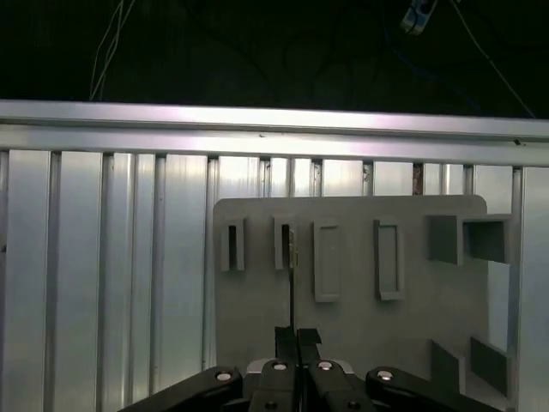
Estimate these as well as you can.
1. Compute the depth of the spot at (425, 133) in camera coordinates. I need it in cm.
26.4 cm
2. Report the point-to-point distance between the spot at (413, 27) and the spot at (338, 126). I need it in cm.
107.3 cm
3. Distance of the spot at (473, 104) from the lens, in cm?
111.5 cm
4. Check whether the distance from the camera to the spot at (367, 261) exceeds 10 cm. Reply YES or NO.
YES
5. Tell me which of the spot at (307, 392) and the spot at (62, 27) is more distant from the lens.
the spot at (62, 27)
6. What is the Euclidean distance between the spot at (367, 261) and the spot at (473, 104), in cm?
111.6 cm
